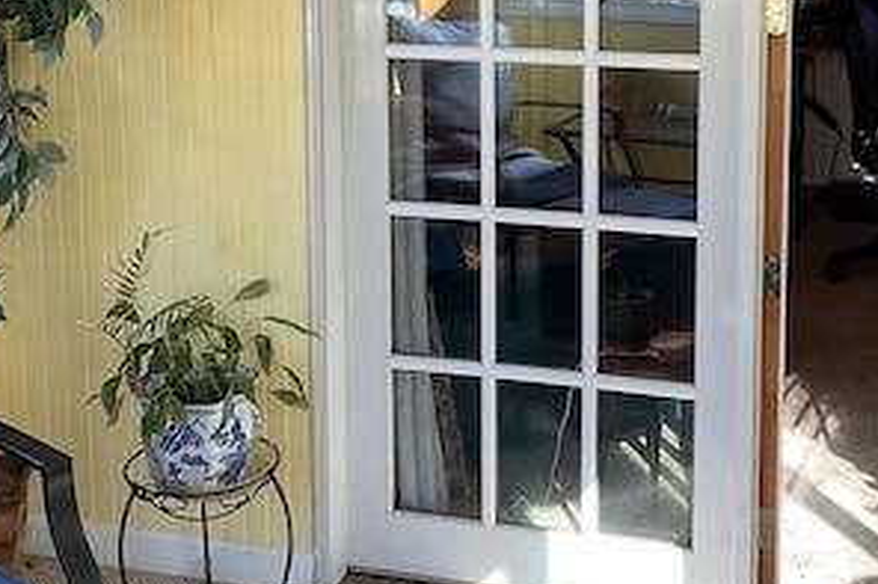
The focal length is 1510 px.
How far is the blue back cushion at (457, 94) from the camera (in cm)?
307.4
